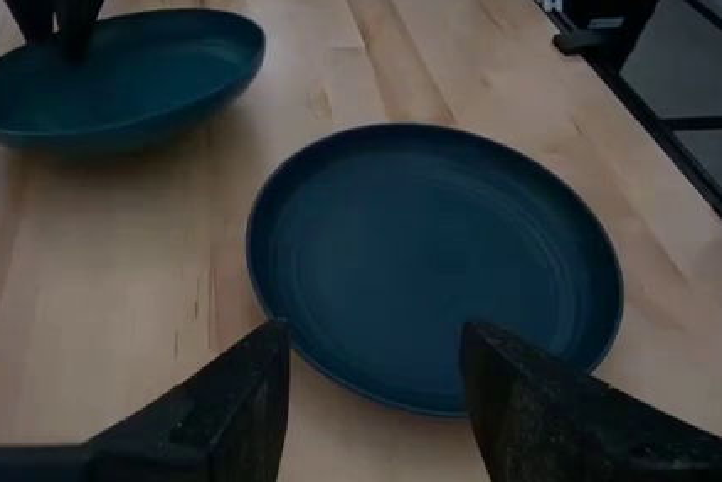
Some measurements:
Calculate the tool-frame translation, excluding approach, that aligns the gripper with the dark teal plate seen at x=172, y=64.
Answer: left by 13.6 centimeters, up by 4.9 centimeters
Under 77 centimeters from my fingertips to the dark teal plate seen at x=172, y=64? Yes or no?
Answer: yes
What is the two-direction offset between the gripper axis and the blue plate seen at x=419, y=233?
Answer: right by 3.9 centimeters, down by 4.4 centimeters
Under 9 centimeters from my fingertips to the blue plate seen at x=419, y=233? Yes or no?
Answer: no
